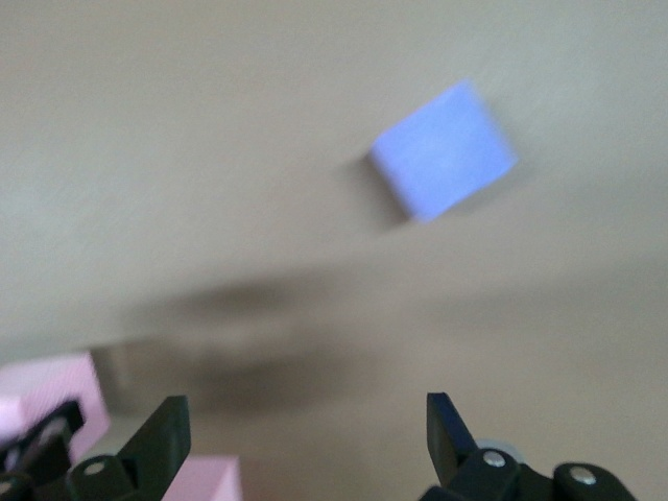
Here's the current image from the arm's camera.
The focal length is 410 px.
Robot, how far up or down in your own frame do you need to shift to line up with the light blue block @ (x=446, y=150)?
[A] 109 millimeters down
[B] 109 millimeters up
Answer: B
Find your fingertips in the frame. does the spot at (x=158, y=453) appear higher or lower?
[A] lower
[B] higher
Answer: A
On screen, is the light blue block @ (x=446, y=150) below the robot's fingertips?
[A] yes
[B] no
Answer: B
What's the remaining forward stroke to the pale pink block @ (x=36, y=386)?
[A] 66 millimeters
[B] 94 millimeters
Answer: A
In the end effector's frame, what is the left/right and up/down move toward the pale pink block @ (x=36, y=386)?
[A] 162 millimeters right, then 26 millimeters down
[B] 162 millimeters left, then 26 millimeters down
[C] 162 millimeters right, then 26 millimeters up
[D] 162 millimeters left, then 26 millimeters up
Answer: B
